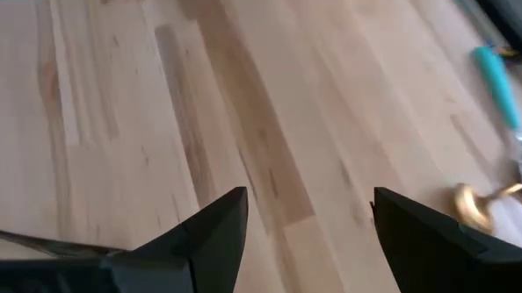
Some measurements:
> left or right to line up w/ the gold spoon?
Right.
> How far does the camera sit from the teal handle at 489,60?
Approximately 32.3 centimetres.
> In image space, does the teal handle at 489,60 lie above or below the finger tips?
Above.
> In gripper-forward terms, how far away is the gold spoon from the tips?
Approximately 11.8 centimetres.
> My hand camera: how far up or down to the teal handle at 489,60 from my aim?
Up 3.5 centimetres.
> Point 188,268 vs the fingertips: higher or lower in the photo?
Lower.
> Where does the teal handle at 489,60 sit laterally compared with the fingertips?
Right 22.1 centimetres.
